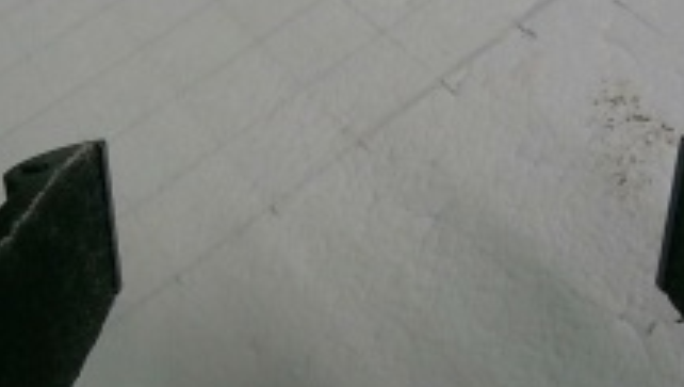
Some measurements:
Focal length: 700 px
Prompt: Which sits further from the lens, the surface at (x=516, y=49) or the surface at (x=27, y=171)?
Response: surface at (x=516, y=49)

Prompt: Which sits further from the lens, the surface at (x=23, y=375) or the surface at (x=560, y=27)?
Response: surface at (x=560, y=27)

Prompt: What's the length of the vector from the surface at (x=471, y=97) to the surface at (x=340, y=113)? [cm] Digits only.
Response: 2.9

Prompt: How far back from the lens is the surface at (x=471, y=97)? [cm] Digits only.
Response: 15.2

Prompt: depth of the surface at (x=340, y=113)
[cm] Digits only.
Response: 15.4

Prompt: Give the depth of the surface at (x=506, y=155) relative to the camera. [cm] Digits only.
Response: 14.4

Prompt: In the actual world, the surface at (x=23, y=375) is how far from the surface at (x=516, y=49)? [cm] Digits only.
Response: 12.3

